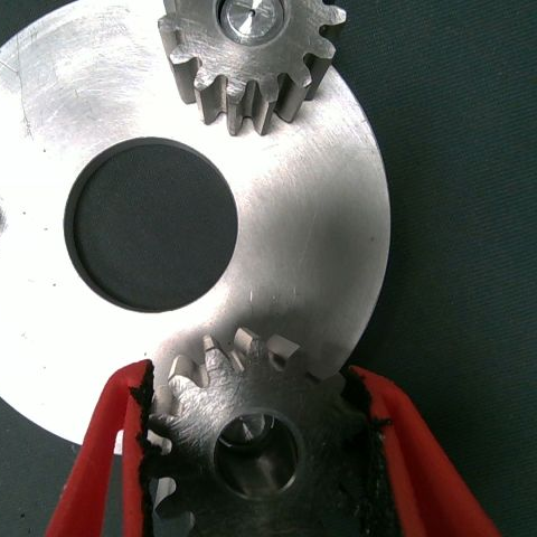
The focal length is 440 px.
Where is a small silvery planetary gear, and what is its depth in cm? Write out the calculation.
Pixel: (248, 58)
Edges: (171, 67), (328, 67)
Apparent span = 328 - 171 = 157 px
Physical span ≈ 3.6 cm
Distance = focal length × physical span / apparent span = 440 × 3.6 / 157 = 10.1 cm
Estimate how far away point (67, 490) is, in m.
0.063
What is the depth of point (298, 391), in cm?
7.9
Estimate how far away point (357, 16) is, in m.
0.127
